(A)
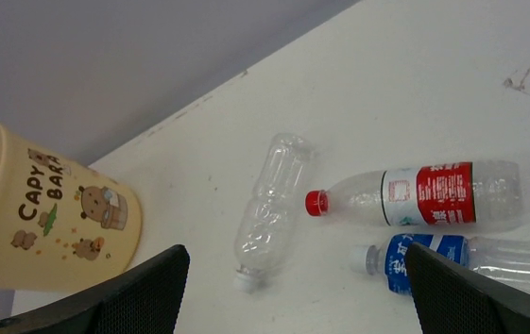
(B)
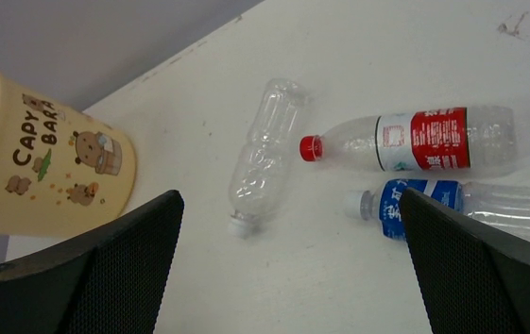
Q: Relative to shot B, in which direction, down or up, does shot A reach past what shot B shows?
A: up
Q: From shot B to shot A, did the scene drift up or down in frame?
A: down
